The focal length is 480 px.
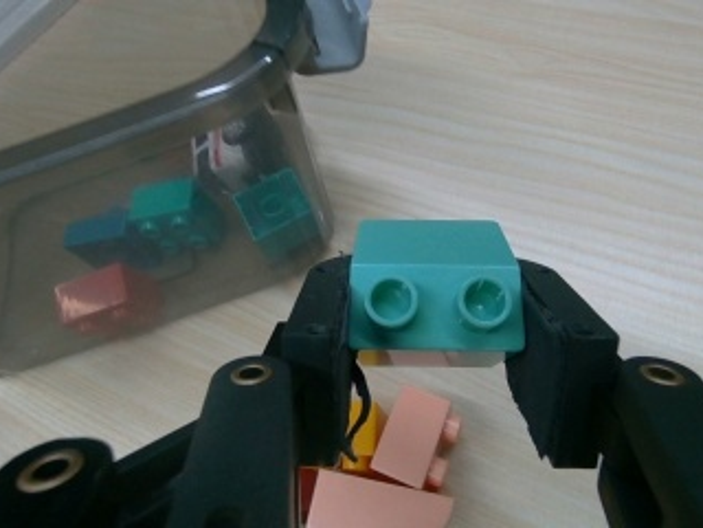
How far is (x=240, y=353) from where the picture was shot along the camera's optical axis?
231 mm

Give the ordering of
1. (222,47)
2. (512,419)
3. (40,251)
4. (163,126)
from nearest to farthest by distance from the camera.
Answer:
(163,126)
(40,251)
(512,419)
(222,47)

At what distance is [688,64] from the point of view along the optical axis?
25.5 centimetres

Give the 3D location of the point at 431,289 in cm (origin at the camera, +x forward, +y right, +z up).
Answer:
(8.5, 1.4, -0.4)

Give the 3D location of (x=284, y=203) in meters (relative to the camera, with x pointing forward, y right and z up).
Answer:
(0.187, -0.025, 0.023)

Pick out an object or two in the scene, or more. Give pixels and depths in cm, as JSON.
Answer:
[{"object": "teal brick", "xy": [440, 284], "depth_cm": 8.5}]

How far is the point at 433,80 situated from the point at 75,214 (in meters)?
0.21

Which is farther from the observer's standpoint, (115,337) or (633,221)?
(115,337)

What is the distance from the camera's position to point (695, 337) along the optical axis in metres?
0.19

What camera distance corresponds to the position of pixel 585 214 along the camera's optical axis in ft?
0.74

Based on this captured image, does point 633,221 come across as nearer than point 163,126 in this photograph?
No

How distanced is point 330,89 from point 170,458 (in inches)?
10.78

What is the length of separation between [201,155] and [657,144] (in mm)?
225

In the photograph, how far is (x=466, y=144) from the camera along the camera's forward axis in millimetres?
260

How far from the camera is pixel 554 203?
23.2 cm

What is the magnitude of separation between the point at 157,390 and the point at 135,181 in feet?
0.40

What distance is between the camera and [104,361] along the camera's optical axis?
244mm

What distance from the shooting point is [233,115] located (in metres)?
0.12
